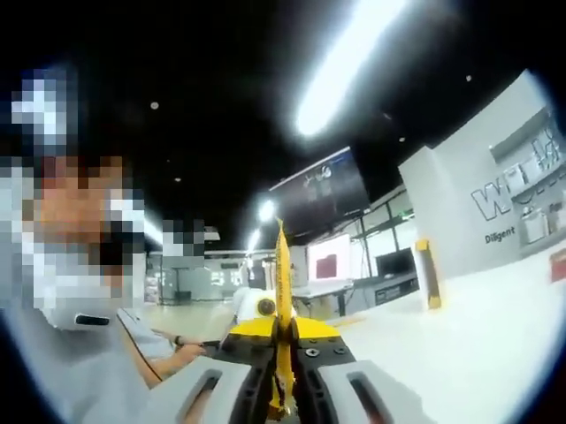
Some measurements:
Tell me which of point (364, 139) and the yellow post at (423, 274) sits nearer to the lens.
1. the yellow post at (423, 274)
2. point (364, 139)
1. the yellow post at (423, 274)

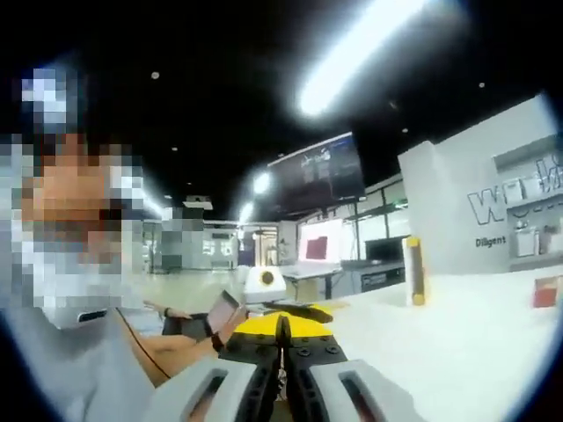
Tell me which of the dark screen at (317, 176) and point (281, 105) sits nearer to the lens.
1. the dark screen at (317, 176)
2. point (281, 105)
1. the dark screen at (317, 176)

